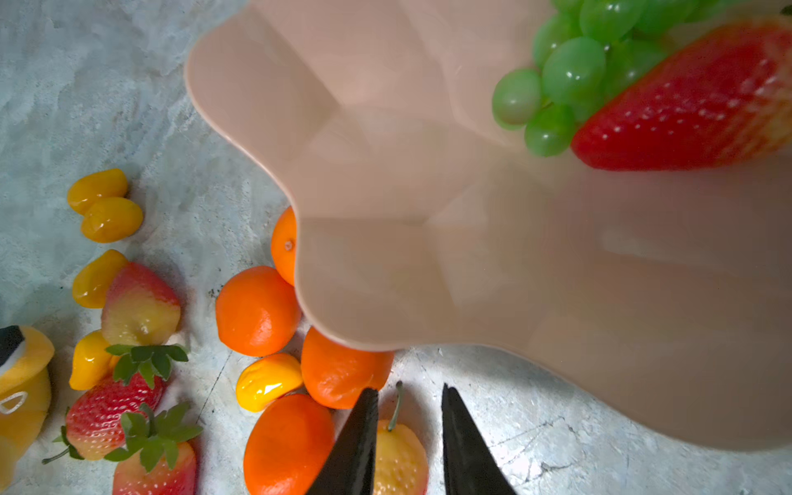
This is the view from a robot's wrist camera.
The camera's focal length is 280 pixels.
[request] From which side should air be blown at the strawberry at [705, 112] to move it away from the photo's middle, left or right?
[reply] left
[request] Compared with the left side of the image, does the right side show less or more of the strawberry at [705, 112]?
[reply] more
